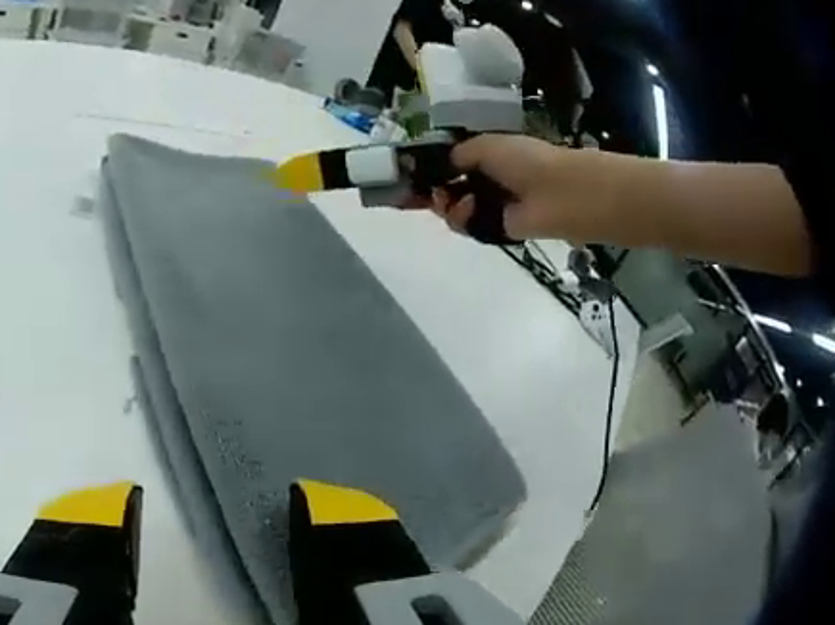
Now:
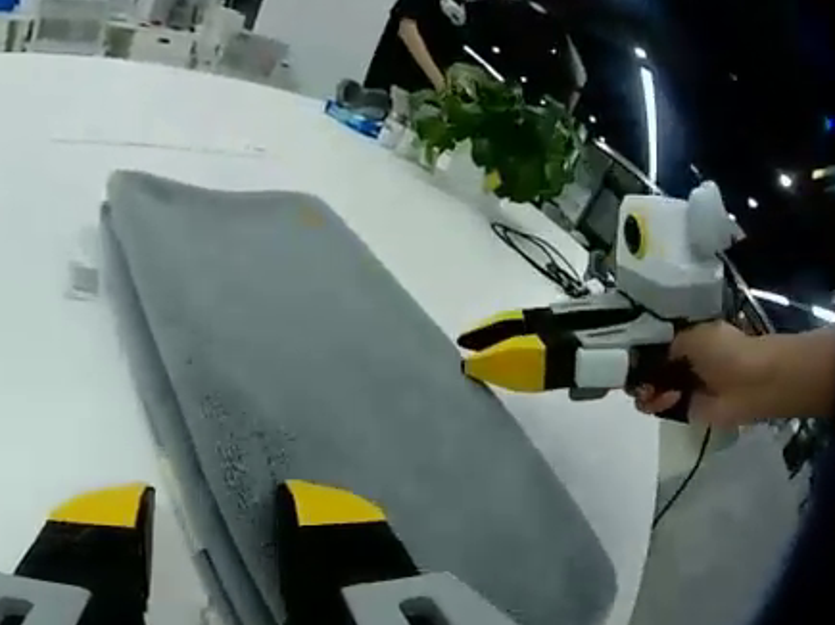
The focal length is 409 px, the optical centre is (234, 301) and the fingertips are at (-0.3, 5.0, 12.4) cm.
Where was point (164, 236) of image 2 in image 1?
[154, 190]
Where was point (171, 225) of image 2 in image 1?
[158, 173]
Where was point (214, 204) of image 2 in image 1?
[194, 163]
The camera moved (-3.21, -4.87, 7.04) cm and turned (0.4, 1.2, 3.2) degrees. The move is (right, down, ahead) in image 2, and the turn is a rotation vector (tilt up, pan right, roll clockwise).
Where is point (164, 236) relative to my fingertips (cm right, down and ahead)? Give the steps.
In image 1: (154, 190)
Lens distortion: too large to triangulate
Depth: about 21.9 cm
Right of the camera = (x - centre x) * depth / focal length = (164 - 234) * 21.9 / 409 = -3.7 cm
Down from the camera = (y - centre y) * depth / focal length = (236 - 301) * 21.9 / 409 = -3.5 cm
Offset = (right, down, depth) - fingertips = (-3.7, -3.5, 21.9) - (-0.3, 5.0, 12.4) = (-3.4, -8.5, 9.5) cm
Between the fingers? no
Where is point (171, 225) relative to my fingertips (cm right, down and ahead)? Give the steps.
In image 1: (158, 173)
Lens distortion: too large to triangulate
Depth: about 22.9 cm
Right of the camera: about -3.6 cm
Down from the camera: about -4.4 cm
Offset = (right, down, depth) - fingertips = (-3.6, -4.4, 22.9) - (-0.3, 5.0, 12.4) = (-3.3, -9.4, 10.5) cm
Between the fingers? no
